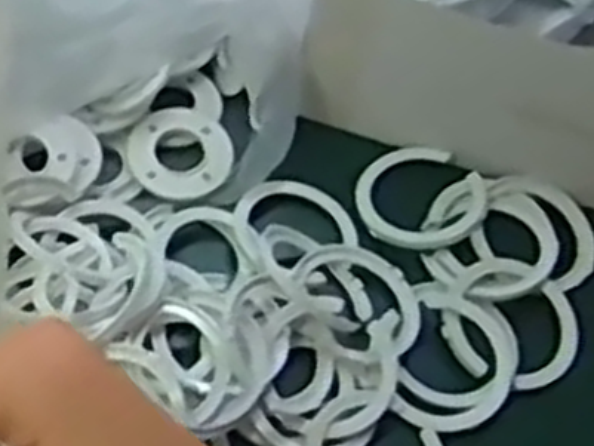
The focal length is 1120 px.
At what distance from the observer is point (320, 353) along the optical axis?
437mm

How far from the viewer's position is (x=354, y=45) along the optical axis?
454mm

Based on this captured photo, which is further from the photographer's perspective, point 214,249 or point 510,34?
point 214,249

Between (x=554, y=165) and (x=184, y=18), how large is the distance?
168 millimetres

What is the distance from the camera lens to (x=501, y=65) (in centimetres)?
44.1

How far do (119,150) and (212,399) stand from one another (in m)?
0.127

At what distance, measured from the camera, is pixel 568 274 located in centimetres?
47.2

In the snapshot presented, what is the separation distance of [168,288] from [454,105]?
0.139 meters

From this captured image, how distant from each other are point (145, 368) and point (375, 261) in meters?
0.112

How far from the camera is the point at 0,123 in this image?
1.469 feet

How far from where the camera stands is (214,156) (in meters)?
0.480

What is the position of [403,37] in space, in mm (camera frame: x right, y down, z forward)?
(40, -72, 443)

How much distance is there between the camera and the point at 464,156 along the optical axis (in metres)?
0.496

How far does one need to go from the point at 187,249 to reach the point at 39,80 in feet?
0.315

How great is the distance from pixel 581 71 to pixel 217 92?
0.153 metres

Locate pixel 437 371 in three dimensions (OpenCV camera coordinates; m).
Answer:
(0.052, 0.056, 0.450)

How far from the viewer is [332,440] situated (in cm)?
42.3

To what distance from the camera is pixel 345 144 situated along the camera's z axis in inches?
19.89

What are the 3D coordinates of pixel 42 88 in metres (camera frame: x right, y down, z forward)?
(-0.102, -0.054, 0.441)
